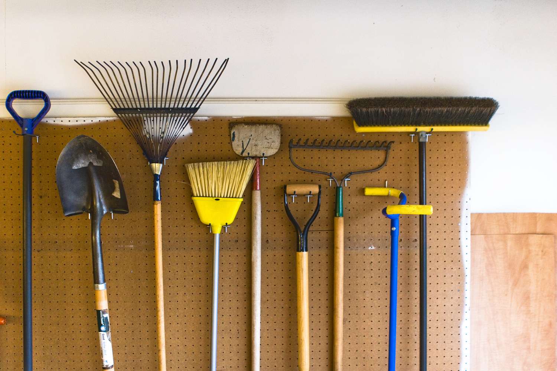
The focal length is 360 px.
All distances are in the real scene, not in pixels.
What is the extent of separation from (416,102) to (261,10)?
0.77m

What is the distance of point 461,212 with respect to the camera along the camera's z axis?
1557mm

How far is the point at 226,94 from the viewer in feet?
5.12

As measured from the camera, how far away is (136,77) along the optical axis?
1.57m

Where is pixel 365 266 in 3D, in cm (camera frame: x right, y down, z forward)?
(37, 35, 155)

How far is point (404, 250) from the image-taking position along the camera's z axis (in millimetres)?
1562

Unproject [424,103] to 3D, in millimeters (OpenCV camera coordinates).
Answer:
(591, -331, 1459)

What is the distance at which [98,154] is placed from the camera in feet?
4.78

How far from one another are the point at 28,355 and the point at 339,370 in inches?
49.4

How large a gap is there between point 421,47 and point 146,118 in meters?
1.22

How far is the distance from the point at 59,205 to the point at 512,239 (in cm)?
198

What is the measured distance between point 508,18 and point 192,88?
1414 mm

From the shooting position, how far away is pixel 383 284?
5.10ft

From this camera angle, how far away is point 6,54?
156 cm

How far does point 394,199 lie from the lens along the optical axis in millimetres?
1560

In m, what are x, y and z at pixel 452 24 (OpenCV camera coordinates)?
(0.76, -0.70, 1.57)

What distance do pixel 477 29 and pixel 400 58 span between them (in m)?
0.36

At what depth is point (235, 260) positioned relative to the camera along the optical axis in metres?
1.55
